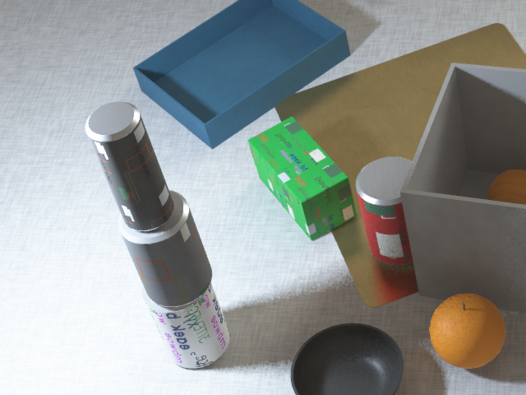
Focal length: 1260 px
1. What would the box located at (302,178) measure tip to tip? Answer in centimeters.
15
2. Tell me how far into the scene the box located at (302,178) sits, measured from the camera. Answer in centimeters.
147
